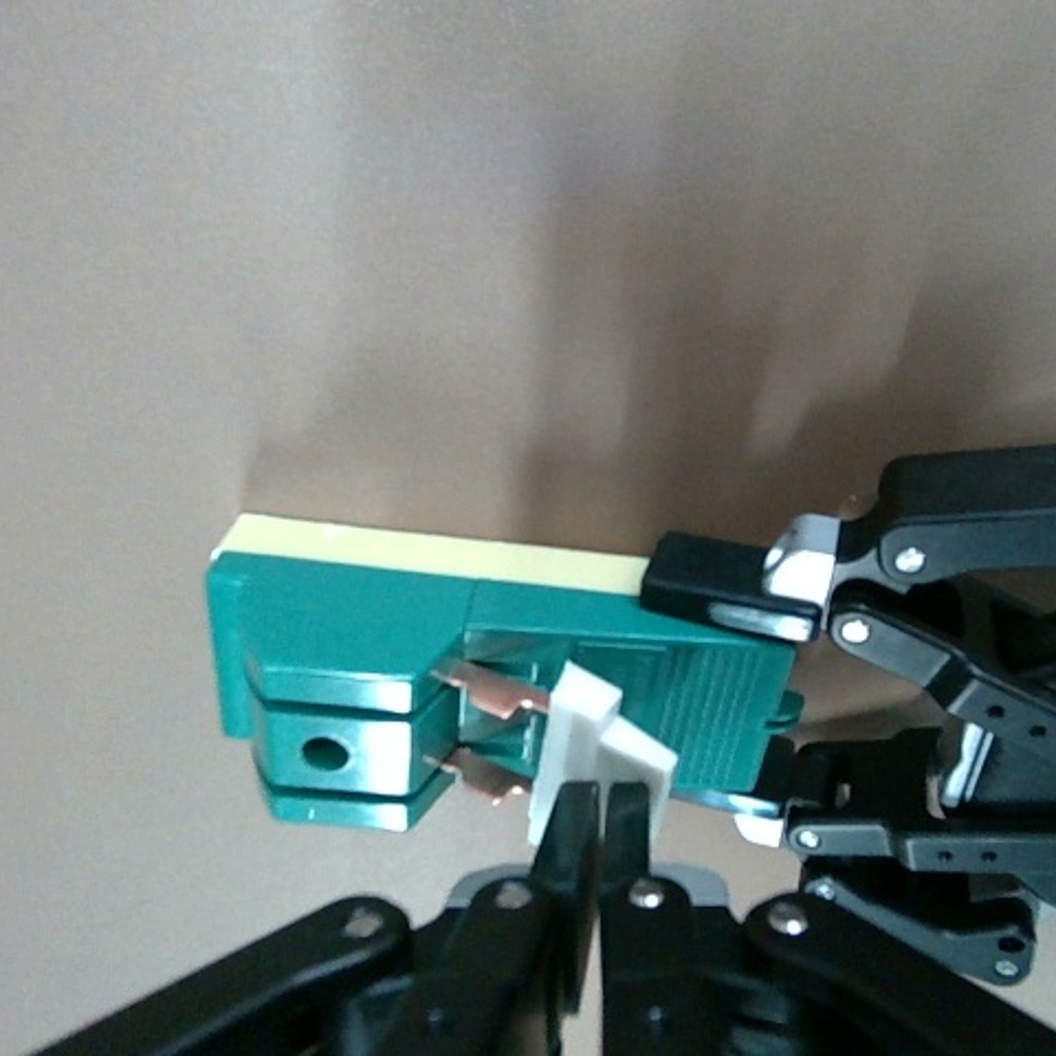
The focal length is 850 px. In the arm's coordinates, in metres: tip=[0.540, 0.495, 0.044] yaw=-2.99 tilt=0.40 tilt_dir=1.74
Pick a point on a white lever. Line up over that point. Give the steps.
White lever: pixel (601, 735)
Spot straight below the gripper: (605, 671)
Error right in the picture ~ 0.002 m
Error up in the picture ~ 0.024 m, after correcting for the viewing angle (in raw pixels, the point is below the landing spot)
Picture right, in the arm's axes = (cos(yaw), sin(yaw)) = (cos(-2.99), sin(-2.99)) = (-0.989, -0.151)
Picture up, in the arm's axes = (-sin(yaw), cos(yaw)) = (0.151, -0.989)
Move = error right * picture right + error up * picture up = 0.002 * (-0.989, -0.151) + 0.024 * (0.151, -0.989) = (0.002, -0.024) m
Goal = tip + move = (0.540, 0.495) + (0.002, -0.024) = (0.542, 0.471) m
Distance to move = sqrt(0.002**2 + (-0.024)**2) = 0.024 m
Lined up before the move (within 0.02 m)? 0.024 >= 0.02, so no
